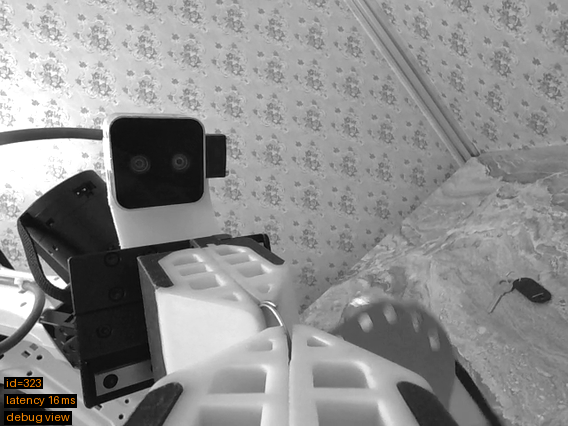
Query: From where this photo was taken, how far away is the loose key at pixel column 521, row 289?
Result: 39.9 cm
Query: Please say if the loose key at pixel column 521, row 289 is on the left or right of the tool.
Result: right
